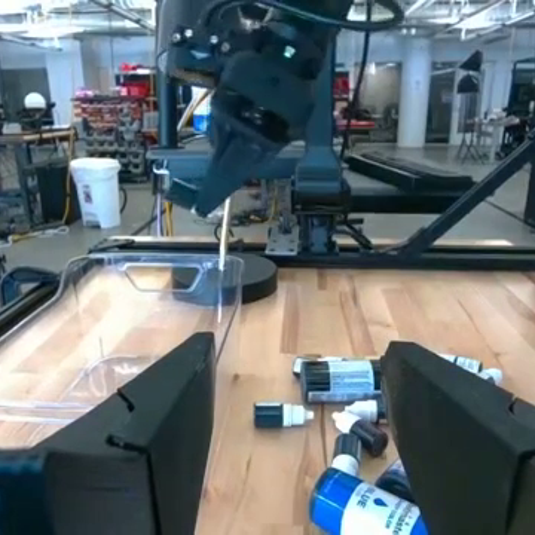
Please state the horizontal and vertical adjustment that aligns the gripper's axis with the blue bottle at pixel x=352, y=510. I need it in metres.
right: 0.040 m, down: 0.155 m

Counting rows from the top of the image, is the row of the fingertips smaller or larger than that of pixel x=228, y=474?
smaller

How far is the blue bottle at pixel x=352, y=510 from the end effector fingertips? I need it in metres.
~0.190 m

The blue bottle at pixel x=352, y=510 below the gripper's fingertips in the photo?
yes

